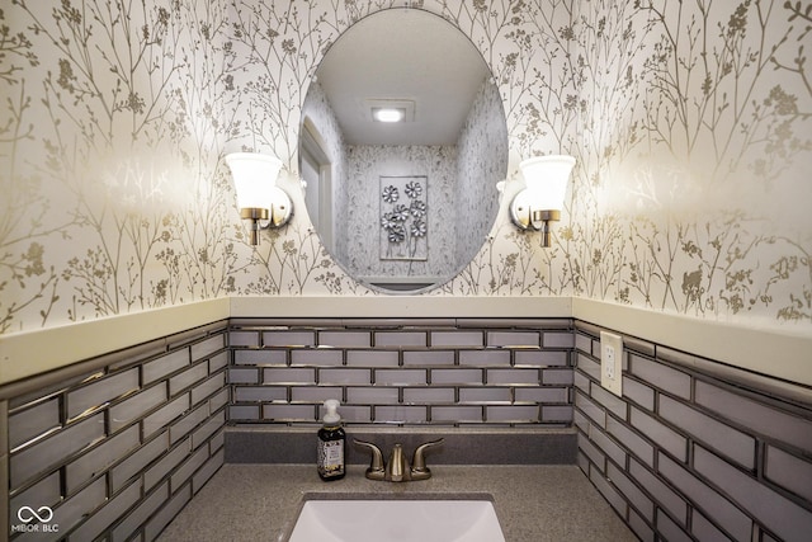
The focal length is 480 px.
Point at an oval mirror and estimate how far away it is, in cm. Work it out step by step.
Location: (404, 151)
Opposite edges: (401, 291), (404, 9)
Size in pixels = sqrt((404 - 401)**2 + (291 - 9)**2) = 282 px
Physical size ~ 70.7 cm
Distance from the camera = focal length * physical size / size in pixels = 480 * 70.7 / 282 = 120.3 cm
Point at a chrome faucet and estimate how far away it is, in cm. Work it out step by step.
Location: (399, 462)
Opposite edges: (369, 463), (425, 462)
Size in pixels = sqrt((425 - 369)**2 + (463 - 462)**2) = 56 px
Physical size ~ 12.8 cm
Distance from the camera = focal length * physical size / size in pixels = 480 * 12.8 / 56 = 109.7 cm
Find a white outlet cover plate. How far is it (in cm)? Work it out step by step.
Location: (612, 362)
Opposite edges: (609, 333), (614, 394)
Size in pixels = sqrt((614 - 609)**2 + (394 - 333)**2) = 61 px
Physical size ~ 12.5 cm
Distance from the camera = focal length * physical size / size in pixels = 480 * 12.5 / 61 = 98.4 cm
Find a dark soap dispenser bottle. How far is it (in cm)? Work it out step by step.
Location: (331, 443)
Opposite edges: (330, 480), (331, 399)
Size in pixels = sqrt((331 - 330)**2 + (480 - 399)**2) = 81 px
Physical size ~ 18.7 cm
Distance from the camera = focal length * physical size / size in pixels = 480 * 18.7 / 81 = 110.8 cm
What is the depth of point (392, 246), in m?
1.209
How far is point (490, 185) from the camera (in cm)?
120.2
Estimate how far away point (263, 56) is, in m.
1.193
